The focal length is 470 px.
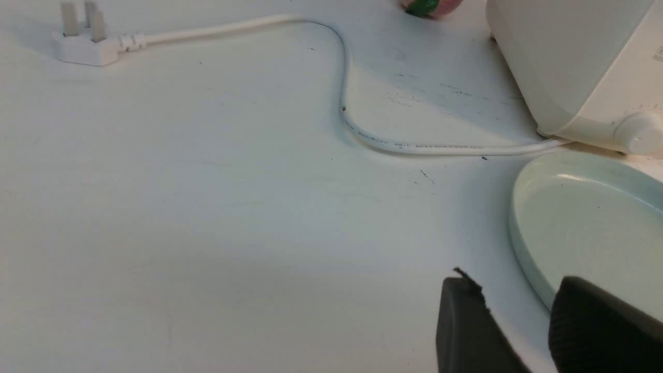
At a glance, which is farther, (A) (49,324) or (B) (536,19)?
(B) (536,19)

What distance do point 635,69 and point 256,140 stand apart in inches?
10.42

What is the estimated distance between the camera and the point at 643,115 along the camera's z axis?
34.9 centimetres

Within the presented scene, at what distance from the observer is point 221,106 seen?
0.32 metres

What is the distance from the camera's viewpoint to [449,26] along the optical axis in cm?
52.1

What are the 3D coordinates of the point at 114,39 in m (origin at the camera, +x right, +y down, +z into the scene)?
(-0.149, -0.104, 0.320)

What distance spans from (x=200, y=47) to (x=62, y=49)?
93 mm

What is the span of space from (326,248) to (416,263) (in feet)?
0.17

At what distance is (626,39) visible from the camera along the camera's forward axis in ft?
1.03

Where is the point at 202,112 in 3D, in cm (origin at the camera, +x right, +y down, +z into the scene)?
(-8.6, -5.2, 30.6)

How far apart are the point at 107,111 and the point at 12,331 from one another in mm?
143

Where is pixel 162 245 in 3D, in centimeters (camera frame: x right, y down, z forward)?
(-8.4, 2.6, 23.0)

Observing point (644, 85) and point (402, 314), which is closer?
point (402, 314)

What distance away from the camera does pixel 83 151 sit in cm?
25.7

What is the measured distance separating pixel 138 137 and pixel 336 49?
20.5 centimetres

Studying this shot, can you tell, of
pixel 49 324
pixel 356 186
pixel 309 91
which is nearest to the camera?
pixel 49 324

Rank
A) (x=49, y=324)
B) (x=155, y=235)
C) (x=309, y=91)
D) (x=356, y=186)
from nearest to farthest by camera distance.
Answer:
(x=49, y=324)
(x=155, y=235)
(x=356, y=186)
(x=309, y=91)

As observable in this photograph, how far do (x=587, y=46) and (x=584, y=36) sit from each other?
1.1 centimetres

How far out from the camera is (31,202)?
0.23 metres

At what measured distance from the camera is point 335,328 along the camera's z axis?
225 millimetres

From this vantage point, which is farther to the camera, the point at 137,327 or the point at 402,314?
the point at 402,314

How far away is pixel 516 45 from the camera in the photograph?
0.45 meters

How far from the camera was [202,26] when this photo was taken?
0.38m
